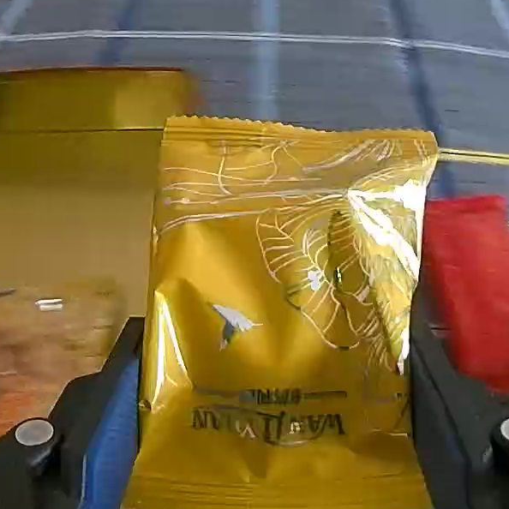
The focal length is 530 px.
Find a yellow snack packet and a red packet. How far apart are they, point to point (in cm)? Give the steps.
Yellow snack packet: at (272, 406), depth: about 9.8 cm
Red packet: at (501, 337), depth: about 22.3 cm
Gap across the image: about 10.7 cm
Depth gap = 22.3 - 9.8 = 12.5 cm
Distance = sqrt(gap across the image^2 + depth gap^2) = sqrt(10.7^2 + 12.5^2) = 16.5 cm
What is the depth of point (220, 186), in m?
0.12
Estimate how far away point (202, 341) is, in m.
0.10
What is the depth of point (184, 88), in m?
0.26
